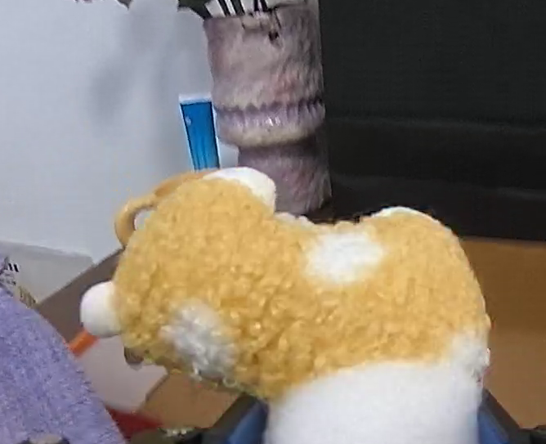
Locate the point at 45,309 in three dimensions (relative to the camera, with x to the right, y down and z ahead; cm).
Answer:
(-23.5, 8.5, 58.9)

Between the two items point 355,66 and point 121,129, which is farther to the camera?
point 121,129

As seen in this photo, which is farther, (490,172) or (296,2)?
(296,2)

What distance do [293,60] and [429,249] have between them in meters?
0.531

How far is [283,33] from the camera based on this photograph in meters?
0.625

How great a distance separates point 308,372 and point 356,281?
0.023 m

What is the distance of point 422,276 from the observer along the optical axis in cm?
13.2

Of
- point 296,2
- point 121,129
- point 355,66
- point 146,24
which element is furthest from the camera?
point 121,129

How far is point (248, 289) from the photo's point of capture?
135 mm

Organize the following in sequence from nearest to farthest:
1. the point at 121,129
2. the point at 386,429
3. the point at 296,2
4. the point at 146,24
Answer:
the point at 386,429
the point at 296,2
the point at 146,24
the point at 121,129

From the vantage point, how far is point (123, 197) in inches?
39.74

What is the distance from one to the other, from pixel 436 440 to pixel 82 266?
3.621 feet

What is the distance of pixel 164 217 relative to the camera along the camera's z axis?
0.153m

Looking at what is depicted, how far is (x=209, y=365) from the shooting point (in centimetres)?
13.8

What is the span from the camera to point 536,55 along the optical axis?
46.8cm

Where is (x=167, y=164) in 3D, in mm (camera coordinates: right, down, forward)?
(-162, -88, 925)

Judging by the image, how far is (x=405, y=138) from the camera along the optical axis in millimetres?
571

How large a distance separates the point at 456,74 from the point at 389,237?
42.3 cm

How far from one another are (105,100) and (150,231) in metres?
0.855

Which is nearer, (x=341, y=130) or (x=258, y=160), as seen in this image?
(x=341, y=130)

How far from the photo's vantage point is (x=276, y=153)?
0.681 m

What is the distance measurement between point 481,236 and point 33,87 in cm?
83.6

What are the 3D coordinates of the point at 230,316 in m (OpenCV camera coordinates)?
(-0.010, 0.021, 0.134)
